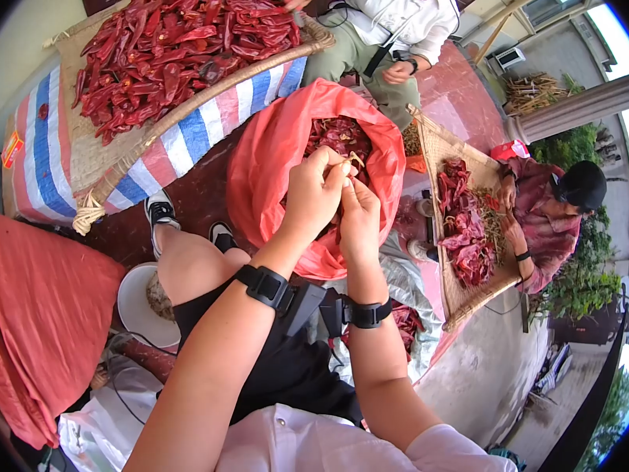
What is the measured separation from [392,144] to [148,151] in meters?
0.619

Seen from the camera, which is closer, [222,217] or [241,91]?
[241,91]

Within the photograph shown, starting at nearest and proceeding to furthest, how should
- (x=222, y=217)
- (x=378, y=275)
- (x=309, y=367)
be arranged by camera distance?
1. (x=378, y=275)
2. (x=309, y=367)
3. (x=222, y=217)

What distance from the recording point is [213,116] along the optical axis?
0.465 metres

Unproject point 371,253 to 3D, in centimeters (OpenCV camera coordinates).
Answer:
(7.1, 2.2, 29.6)

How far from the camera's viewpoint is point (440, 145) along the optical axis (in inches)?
25.62

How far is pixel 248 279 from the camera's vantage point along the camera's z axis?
24.6cm

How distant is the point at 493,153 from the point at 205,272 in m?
2.188

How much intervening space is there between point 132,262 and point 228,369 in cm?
76.6

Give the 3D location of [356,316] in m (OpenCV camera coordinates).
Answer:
(0.057, 0.108, 0.311)

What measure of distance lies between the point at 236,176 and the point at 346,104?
0.365 m

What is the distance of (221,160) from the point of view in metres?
0.880

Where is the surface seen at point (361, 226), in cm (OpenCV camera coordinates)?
(5.7, -1.1, 29.0)

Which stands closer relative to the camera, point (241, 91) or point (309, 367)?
point (309, 367)

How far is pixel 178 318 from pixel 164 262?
114 millimetres

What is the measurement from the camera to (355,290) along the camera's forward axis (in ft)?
1.021

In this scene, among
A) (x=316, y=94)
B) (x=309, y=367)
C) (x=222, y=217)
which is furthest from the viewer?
(x=222, y=217)

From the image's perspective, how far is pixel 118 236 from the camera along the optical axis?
69.9 cm

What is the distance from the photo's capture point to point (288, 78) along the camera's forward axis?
569 millimetres

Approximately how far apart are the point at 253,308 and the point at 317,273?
1.151 ft

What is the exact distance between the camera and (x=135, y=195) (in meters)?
0.452

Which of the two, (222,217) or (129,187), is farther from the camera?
(222,217)

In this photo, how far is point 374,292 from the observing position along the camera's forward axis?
0.297 m
